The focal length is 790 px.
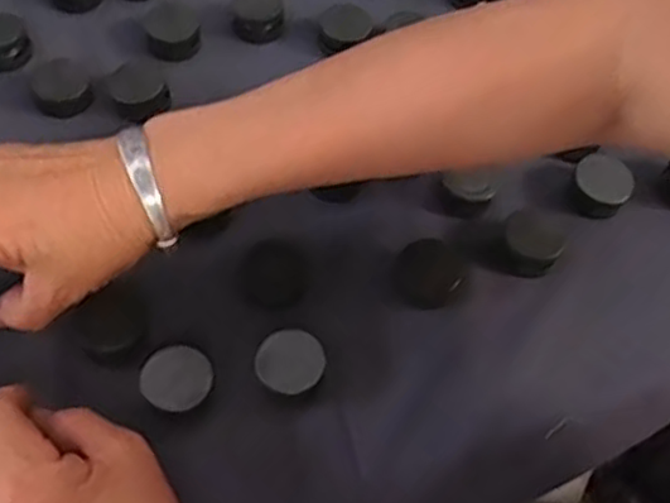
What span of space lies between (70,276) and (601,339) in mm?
261

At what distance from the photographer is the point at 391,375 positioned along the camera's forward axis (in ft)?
1.244

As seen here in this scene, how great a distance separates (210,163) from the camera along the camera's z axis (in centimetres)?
33.2

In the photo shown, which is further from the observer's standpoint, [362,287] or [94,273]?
[362,287]

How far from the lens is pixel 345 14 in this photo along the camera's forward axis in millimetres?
496

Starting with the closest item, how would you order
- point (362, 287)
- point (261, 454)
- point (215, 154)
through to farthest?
point (215, 154)
point (261, 454)
point (362, 287)

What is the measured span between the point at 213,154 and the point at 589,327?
212mm

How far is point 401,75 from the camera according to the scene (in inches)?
12.47

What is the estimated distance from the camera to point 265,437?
36.7cm

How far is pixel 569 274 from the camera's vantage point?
41.1cm

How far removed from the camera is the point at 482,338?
39.6 centimetres

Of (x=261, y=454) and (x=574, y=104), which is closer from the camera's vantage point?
(x=574, y=104)

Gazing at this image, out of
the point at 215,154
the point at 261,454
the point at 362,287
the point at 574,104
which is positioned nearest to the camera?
the point at 574,104

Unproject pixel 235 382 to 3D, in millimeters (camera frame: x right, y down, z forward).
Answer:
(-47, 62, 374)

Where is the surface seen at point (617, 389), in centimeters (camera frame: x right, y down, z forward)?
(14.2, 6.9, 39.3)

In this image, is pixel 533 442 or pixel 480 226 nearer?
pixel 533 442

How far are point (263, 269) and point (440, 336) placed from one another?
0.318ft

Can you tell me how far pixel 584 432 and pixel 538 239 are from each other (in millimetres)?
99

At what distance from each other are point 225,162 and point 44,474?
140 mm

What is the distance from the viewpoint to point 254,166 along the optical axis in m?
0.334

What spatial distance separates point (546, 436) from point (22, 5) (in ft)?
1.353

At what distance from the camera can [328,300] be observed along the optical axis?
0.400m

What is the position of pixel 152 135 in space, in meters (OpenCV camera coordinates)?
(-0.080, -0.050, 0.343)
